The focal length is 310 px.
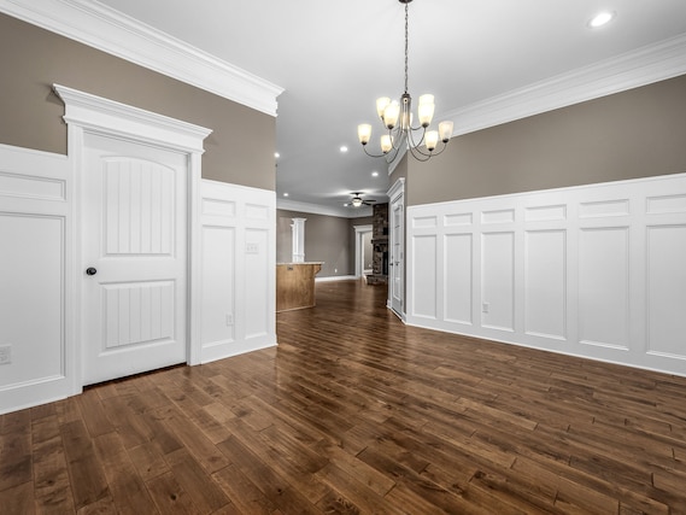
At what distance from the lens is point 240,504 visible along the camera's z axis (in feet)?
4.35

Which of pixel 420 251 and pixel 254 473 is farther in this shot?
pixel 420 251

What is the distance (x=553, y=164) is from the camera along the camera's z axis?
351cm

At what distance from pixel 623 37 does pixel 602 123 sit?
0.75 m

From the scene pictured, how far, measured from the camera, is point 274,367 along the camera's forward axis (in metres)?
2.96

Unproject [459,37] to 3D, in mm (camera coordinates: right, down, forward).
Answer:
(1011, -1905, 2736)

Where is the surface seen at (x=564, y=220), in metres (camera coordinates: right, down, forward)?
(2.40, -0.41, 3.45)

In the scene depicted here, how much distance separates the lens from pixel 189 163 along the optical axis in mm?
2953

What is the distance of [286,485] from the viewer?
1.44m

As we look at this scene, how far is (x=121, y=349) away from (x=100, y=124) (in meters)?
1.83

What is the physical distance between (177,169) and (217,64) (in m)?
1.11

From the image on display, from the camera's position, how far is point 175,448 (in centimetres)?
171

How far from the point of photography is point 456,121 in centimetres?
422

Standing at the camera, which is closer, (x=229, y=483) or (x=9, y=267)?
(x=229, y=483)

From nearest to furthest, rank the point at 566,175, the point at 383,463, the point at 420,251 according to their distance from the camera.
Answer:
the point at 383,463
the point at 566,175
the point at 420,251

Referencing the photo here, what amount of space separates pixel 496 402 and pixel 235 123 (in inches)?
137

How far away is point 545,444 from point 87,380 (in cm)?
325

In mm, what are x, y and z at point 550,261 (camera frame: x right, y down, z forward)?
(2319, 40, 3552)

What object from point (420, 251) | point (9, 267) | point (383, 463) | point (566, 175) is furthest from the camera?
point (420, 251)

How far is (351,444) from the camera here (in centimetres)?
176

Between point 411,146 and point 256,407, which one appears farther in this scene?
point 411,146

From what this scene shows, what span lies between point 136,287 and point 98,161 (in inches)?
42.2

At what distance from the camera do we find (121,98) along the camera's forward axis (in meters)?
2.54
